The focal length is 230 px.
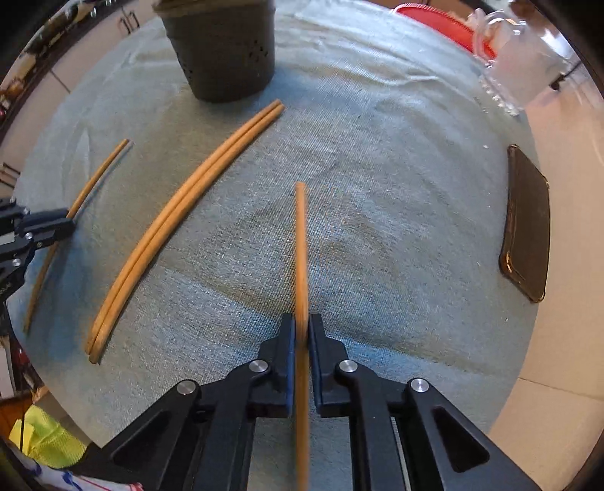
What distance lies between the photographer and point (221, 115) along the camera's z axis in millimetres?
145

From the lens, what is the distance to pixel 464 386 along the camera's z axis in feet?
0.402

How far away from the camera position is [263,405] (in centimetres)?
6.6

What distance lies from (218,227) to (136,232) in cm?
6.4

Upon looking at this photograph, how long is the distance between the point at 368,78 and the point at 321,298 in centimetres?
19.5

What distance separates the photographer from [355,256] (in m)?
0.134

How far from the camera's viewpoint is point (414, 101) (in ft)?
0.502

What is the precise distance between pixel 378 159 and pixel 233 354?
156mm

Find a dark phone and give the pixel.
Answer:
(527,223)

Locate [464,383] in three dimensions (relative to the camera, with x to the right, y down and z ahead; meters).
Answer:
(0.125, 0.091, 0.123)

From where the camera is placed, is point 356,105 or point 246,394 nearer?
point 246,394

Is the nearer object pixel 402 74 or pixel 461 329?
pixel 461 329

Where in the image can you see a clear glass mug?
(521, 64)

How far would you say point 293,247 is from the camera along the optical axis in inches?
5.24

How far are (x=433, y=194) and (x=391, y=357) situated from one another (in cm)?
11.5

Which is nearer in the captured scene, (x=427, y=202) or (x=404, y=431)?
(x=404, y=431)

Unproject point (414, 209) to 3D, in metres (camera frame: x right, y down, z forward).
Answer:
(0.078, -0.035, 0.139)

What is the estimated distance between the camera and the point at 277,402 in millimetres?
67

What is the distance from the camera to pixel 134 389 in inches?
4.53

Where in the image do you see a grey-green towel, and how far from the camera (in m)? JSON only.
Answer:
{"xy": [396, 181], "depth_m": 0.141}
